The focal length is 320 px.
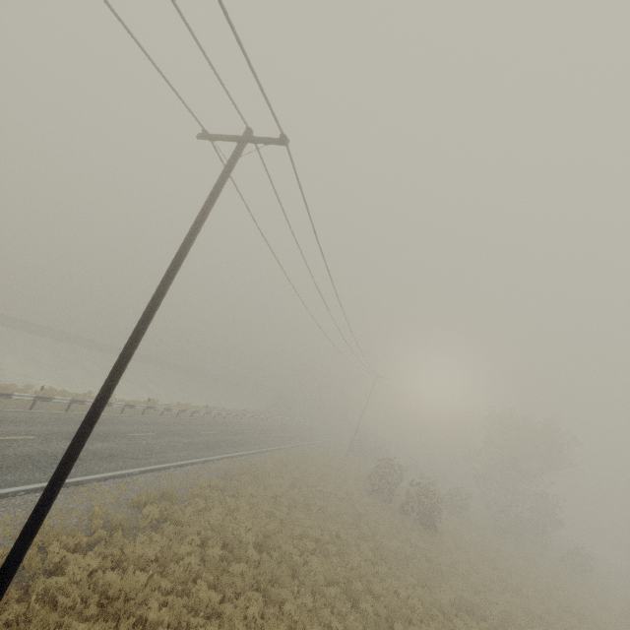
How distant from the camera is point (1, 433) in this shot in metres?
13.1

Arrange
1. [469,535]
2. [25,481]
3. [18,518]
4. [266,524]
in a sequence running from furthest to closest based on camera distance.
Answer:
[469,535]
[266,524]
[25,481]
[18,518]

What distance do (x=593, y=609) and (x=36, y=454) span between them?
33381 millimetres

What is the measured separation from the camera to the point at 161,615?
26.0 feet

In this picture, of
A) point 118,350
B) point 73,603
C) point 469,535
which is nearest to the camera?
point 73,603

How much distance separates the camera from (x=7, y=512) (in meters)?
9.46

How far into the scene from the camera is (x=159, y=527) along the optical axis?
11.7 meters

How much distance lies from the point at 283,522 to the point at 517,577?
1747 centimetres

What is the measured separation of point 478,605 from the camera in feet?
51.0

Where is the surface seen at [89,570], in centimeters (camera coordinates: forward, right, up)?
(835, -599, -677)

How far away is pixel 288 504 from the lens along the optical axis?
18406mm

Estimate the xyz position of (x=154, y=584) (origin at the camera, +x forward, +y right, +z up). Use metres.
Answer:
(8.91, -4.55, -7.61)

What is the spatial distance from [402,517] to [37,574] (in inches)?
955

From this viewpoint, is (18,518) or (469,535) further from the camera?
(469,535)

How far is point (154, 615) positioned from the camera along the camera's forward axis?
788 centimetres

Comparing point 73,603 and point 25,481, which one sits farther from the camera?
point 25,481

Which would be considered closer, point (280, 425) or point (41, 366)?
point (41, 366)

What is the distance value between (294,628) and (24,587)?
7388 mm

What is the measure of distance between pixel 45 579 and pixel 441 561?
64.8 feet

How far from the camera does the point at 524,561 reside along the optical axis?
26.5 meters

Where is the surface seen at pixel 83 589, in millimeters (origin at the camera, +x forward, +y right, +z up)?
(7785, -5729, -6776)
